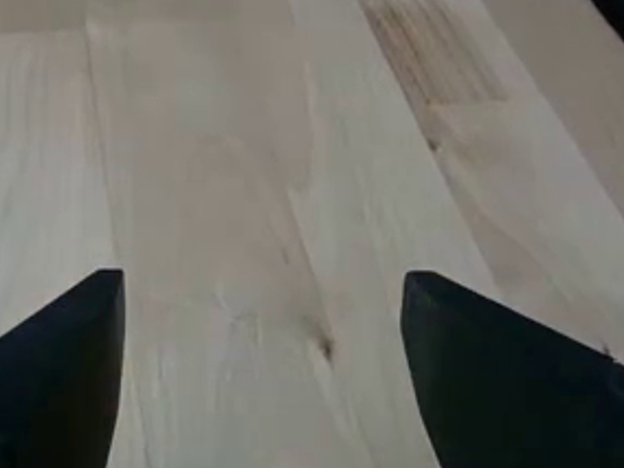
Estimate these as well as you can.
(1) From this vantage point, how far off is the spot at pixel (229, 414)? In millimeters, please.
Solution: 154 mm.
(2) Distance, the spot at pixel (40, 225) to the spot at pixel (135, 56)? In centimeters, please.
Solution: 6.6 cm.
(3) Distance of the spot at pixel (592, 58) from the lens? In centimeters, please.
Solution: 25.2 cm.
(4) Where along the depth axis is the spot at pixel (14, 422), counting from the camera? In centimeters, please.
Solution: 5.9 cm.
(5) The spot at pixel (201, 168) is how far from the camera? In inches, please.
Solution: 7.4 in.
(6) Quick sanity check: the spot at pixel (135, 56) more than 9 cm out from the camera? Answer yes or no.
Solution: Yes.
